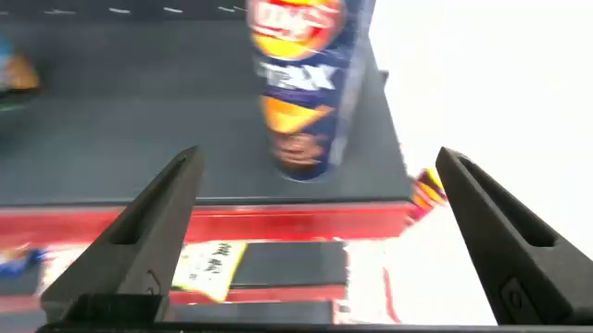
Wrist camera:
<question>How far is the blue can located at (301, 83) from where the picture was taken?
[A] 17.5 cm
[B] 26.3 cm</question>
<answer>A</answer>
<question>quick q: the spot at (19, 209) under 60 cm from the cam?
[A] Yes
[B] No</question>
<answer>A</answer>
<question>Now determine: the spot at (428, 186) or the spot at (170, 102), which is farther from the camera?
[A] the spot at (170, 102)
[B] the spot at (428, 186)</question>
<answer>B</answer>
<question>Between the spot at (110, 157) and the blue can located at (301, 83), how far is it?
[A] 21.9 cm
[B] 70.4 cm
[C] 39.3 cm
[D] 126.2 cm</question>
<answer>A</answer>
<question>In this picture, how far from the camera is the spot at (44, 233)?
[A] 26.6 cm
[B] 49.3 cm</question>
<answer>A</answer>
